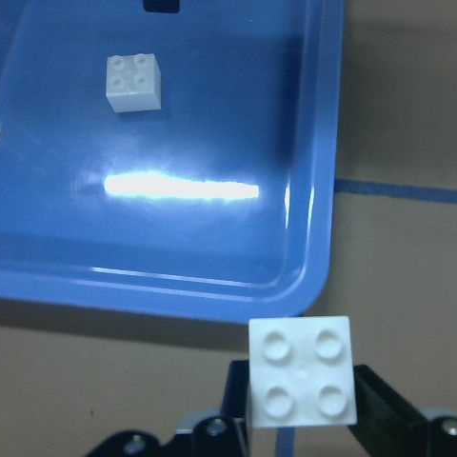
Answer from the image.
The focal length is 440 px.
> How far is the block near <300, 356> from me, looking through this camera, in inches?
Roughly 5.4 in
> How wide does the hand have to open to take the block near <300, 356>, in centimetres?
Roughly 3.1 cm
